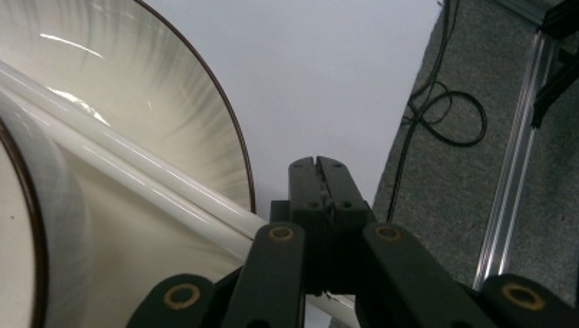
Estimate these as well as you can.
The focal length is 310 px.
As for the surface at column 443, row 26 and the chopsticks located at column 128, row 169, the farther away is the surface at column 443, row 26.
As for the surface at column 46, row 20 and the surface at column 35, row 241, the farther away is the surface at column 46, row 20.
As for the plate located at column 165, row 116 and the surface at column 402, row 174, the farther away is the surface at column 402, row 174.
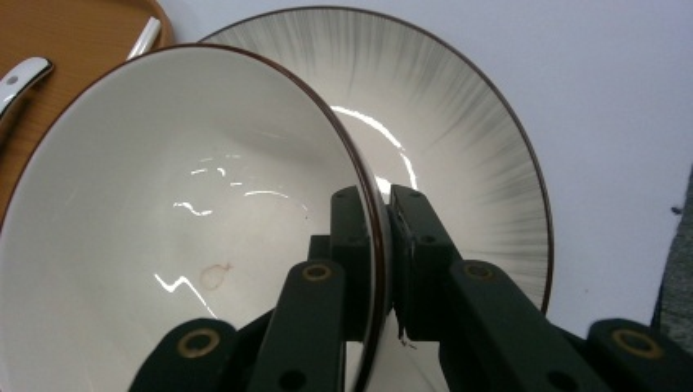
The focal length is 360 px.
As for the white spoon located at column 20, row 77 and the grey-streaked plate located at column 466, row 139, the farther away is the white spoon.
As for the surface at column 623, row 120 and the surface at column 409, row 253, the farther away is the surface at column 623, row 120.
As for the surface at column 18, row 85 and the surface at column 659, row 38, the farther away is the surface at column 18, row 85.
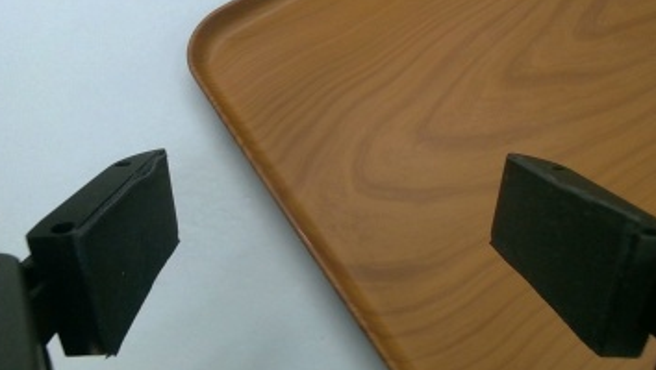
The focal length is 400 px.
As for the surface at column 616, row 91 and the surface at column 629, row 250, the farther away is the surface at column 616, row 91.
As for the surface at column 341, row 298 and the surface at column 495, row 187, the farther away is the surface at column 495, row 187.
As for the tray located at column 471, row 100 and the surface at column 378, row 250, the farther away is the tray located at column 471, row 100.
